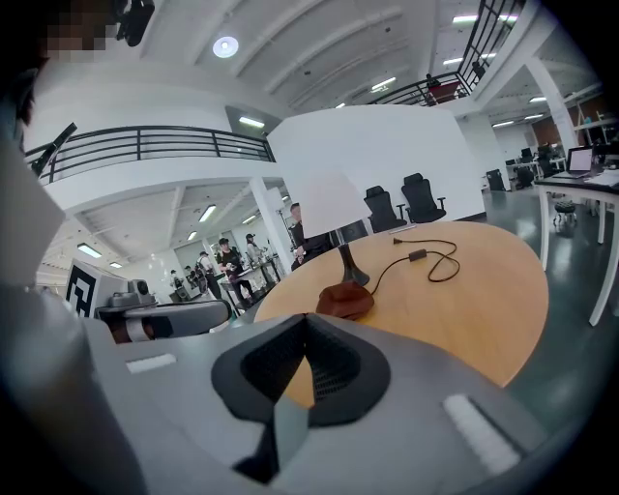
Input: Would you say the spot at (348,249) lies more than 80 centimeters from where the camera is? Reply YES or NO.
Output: NO
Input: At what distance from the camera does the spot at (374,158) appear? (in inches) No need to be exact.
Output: 91 inches
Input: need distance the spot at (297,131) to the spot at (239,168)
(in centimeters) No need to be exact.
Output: 160 centimeters
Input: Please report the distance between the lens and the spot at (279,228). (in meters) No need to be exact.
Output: 2.95 meters
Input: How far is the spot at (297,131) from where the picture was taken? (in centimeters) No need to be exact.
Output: 288 centimeters
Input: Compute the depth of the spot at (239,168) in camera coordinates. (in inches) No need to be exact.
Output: 102 inches
